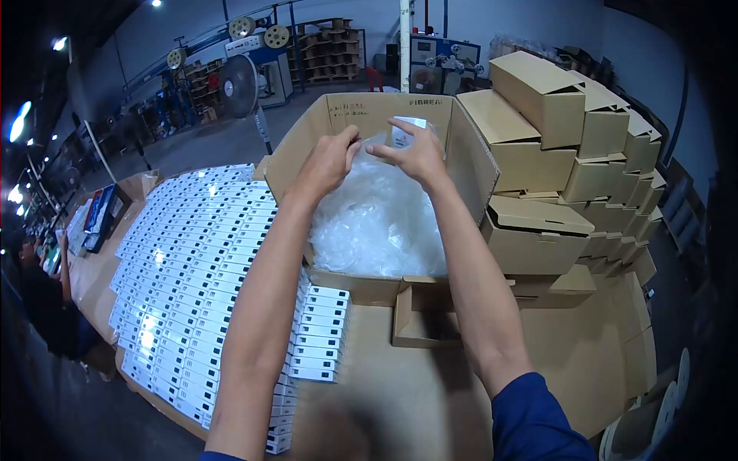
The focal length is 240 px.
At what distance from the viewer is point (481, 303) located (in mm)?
249

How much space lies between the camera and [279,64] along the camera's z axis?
326.5cm

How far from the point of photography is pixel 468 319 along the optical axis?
0.26 m

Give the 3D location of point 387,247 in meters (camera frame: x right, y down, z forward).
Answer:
(0.049, 0.034, 0.489)

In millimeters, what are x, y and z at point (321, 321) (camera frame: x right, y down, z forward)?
(-84, 181, 442)

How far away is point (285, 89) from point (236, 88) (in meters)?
3.34

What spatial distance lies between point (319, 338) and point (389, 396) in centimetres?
19.9

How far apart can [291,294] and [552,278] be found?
0.52 m

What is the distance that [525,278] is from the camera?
409 millimetres

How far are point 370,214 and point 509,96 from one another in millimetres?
368

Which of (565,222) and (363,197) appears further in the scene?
(363,197)

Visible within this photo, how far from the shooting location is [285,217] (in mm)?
293

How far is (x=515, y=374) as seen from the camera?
0.19 meters

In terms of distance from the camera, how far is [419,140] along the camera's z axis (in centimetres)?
32.8

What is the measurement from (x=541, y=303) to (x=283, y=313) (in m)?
0.57

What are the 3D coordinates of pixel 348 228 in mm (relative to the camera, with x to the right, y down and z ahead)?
(-29, -5, 454)

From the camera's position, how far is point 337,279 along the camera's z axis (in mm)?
499

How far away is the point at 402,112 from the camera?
47.0 centimetres

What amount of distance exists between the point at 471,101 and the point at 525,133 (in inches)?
5.95
